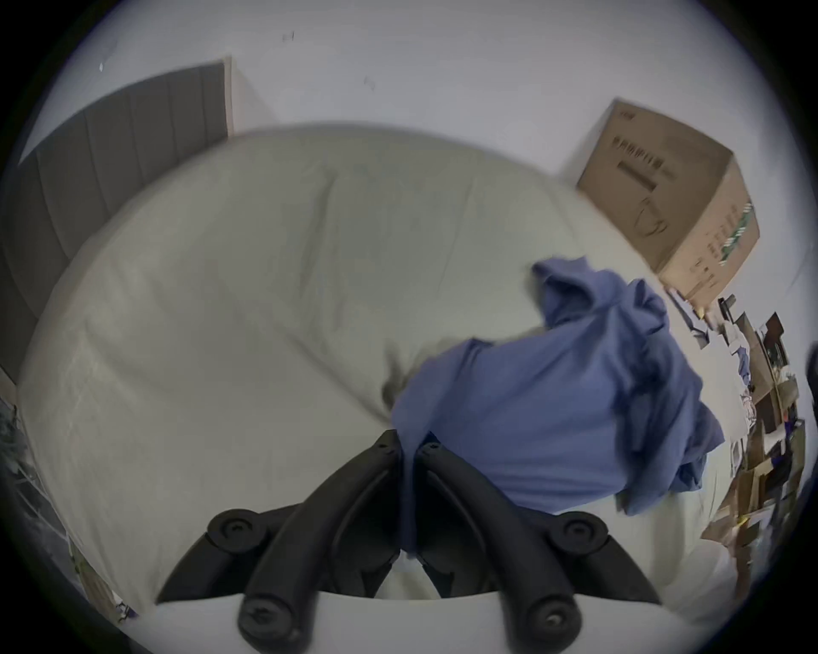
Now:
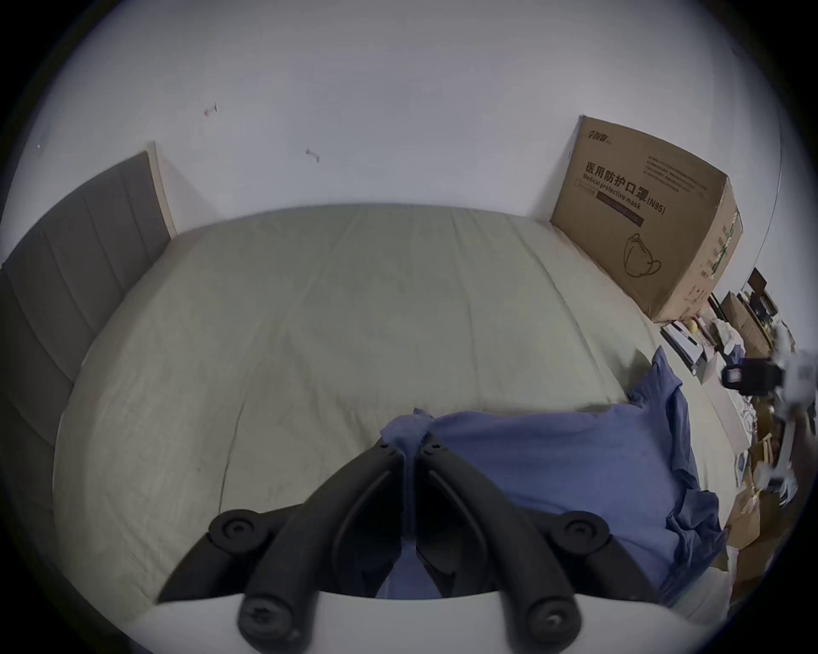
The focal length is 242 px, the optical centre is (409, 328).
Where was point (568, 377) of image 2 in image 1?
[551, 235]
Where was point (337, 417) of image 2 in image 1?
[346, 190]
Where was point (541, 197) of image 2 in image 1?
[569, 161]
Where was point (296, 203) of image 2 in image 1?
[348, 121]
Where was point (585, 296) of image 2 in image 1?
[586, 220]
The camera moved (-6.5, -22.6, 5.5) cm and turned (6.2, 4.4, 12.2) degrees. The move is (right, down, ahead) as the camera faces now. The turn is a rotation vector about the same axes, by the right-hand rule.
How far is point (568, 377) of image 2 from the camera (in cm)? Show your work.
Match in image 1: (551, 235)
Lens distortion: too large to triangulate
Estimated depth ≈ 30.1 cm
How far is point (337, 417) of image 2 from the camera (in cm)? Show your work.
Match in image 1: (346, 190)
Lens distortion: too large to triangulate
Estimated depth ≈ 24.0 cm
